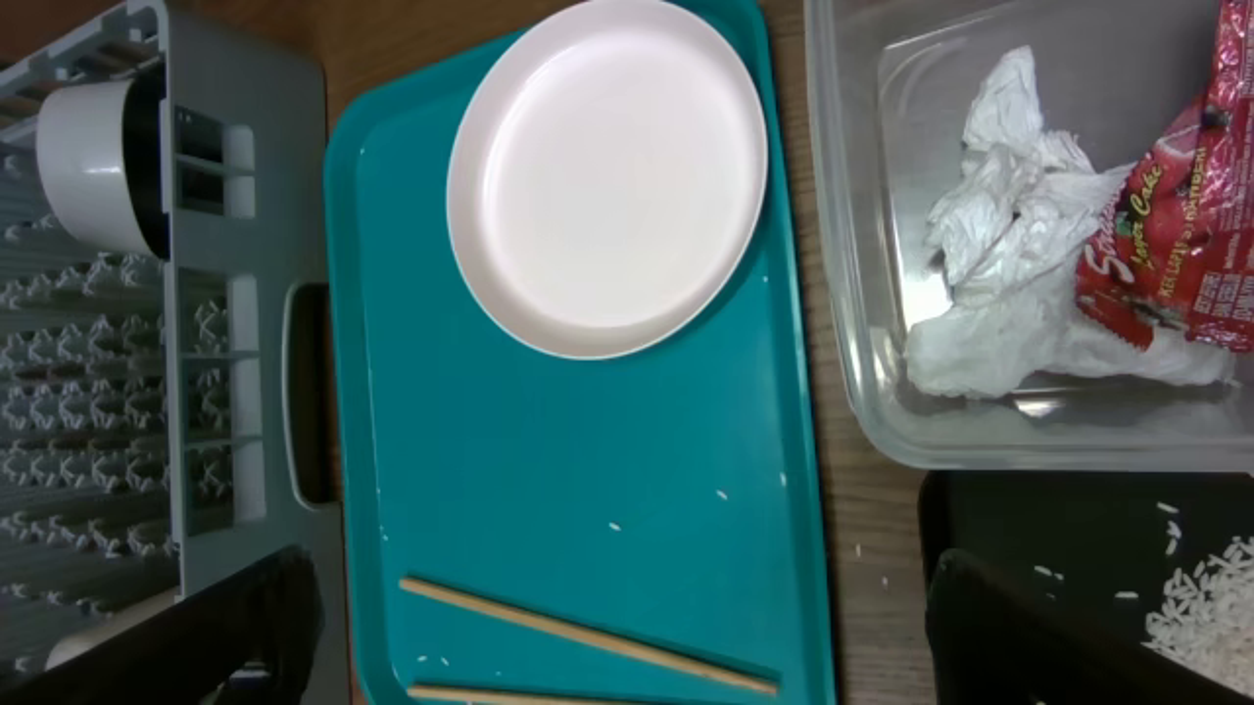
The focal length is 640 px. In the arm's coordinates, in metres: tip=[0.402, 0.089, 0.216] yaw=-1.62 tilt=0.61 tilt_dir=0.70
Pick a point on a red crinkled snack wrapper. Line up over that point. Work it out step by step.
Red crinkled snack wrapper: pixel (1164, 271)
Where the gripper would land: (827, 428)
Offset right in the image ≈ 0.110 m
Offset up in the image ≈ 0.061 m
Image right, in the arm's axes = (cos(yaw), sin(yaw)) = (cos(-1.62), sin(-1.62)) = (-0.049, -0.999)
Image up, in the arm's axes = (-sin(yaw), cos(yaw)) = (0.999, -0.049)
Move = offset right × image right + offset up × image up = 0.110 × (-0.049, -0.999) + 0.061 × (0.999, -0.049) = (0.056, -0.113) m
Goal = tip + move = (0.402, 0.089) + (0.056, -0.113) = (0.458, -0.024) m
Distance to move = √(0.056² + (-0.113)²) = 0.126 m
Lined up to begin with (within 0.02 m)? 0.126 ≥ 0.02, so no
